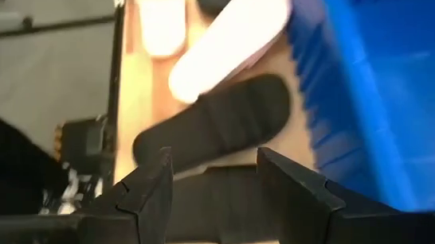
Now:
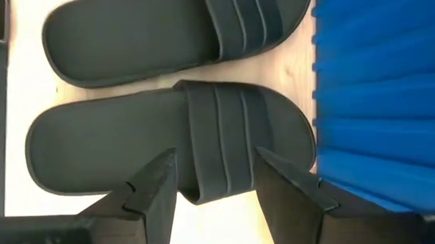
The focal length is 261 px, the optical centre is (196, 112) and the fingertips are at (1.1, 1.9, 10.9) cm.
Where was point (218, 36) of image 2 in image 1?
[225, 140]
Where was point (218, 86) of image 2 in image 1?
[230, 169]
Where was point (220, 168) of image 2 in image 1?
[235, 225]
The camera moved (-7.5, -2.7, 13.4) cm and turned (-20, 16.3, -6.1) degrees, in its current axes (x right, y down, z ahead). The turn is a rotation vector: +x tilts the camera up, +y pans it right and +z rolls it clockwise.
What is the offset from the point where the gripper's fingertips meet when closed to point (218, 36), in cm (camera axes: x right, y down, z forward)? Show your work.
In image 1: (225, 140)
Lens distortion: small
Corrected for the turn = (225, 140) rotated by (20, -16.3, 6.1) degrees = (151, 46)
Disparity in x = 151 - 218 = -67 px
Pixels from centre = 151 - 196 = -45 px
Depth = (focal length · move right - pixels from centre · move ahead) / disparity = (261 · (-7.5) - (-45) · 13.4) / (-67) = (-1957.5 - (-603)) / (-67) = -1354.5 / (-67) = 20.2 cm
Right of the camera = (x - centre x) · depth / focal length = (218 - 196) · 20.2 / 261 = 1.7 cm
Down from the camera = (y - centre y) · depth / focal length = (36 - 112) · 20.2 / 261 = -5.9 cm
Offset = (right, down, depth) - fingertips = (1.7, -5.9, 20.2) - (1.1, 1.9, 10.9) = (0.6, -7.8, 9.3) cm
Would closing now pinch that exact spot? no
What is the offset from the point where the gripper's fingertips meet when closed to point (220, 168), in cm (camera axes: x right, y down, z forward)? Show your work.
In image 1: (235, 225)
Lens distortion: small
Corrected for the turn = (235, 225) rotated by (20, -16.3, 6.1) degrees = (153, 127)
Disparity in x = 153 - 220 = -67 px
Pixels from centre = 153 - 196 = -43 px
Depth = (focal length · move right - pixels from centre · move ahead) / disparity = (261 · (-7.5) - (-43) · 13.4) / (-67) = (-1957.5 - (-576.2)) / (-67) = -1381.3 / (-67) = 20.6 cm
Right of the camera = (x - centre x) · depth / focal length = (220 - 196) · 20.6 / 261 = 1.9 cm
Down from the camera = (y - centre y) · depth / focal length = (168 - 112) · 20.6 / 261 = 4.4 cm
Offset = (right, down, depth) - fingertips = (1.9, 4.4, 20.6) - (1.1, 1.9, 10.9) = (0.8, 2.5, 9.7) cm
Would closing now pinch that exact spot? no
